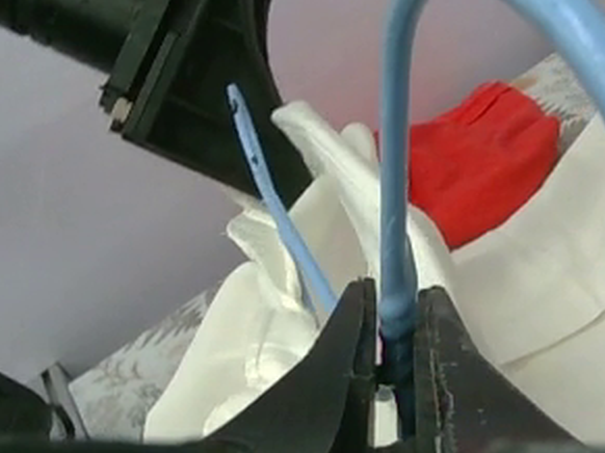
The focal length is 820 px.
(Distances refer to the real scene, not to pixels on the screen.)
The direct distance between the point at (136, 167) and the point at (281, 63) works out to 0.188 metres.
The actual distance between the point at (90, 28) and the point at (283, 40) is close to 0.555 metres.
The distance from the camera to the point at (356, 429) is 0.096 metres.
